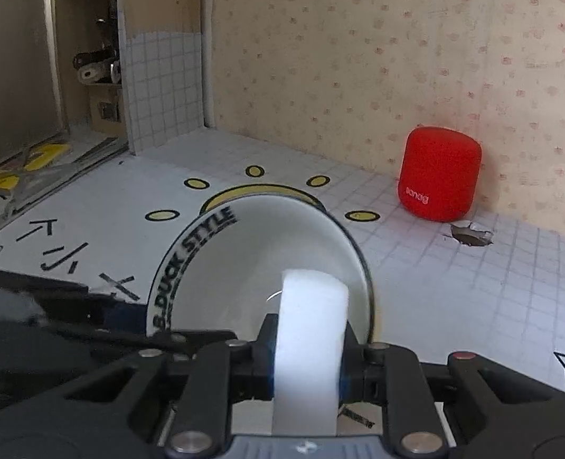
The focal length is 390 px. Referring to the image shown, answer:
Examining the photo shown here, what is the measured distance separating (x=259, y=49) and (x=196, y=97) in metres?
0.133

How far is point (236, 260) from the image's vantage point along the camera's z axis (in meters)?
0.175

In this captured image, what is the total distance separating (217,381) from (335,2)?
430mm

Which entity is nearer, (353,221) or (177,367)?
(177,367)

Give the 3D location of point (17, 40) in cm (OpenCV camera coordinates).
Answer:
(-43.0, -30.1, 47.0)

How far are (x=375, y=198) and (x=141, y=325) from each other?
0.930 feet

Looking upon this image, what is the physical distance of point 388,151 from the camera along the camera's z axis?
0.444 metres

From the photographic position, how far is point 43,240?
12.92 inches

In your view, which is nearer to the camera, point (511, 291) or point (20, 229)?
point (511, 291)

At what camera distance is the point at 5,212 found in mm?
361

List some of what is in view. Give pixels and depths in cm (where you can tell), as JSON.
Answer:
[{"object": "bowl", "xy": [263, 268], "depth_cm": 17.5}, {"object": "white sponge", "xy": [312, 345]}]

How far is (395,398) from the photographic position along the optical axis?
0.067 m

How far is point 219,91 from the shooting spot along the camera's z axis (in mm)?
555

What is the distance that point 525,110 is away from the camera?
323 millimetres

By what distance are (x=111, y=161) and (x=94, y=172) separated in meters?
0.036

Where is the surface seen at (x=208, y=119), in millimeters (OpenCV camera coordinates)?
(-118, -173, 595)

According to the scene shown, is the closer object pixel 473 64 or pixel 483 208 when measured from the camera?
pixel 473 64

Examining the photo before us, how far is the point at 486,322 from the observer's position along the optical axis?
25.1 cm
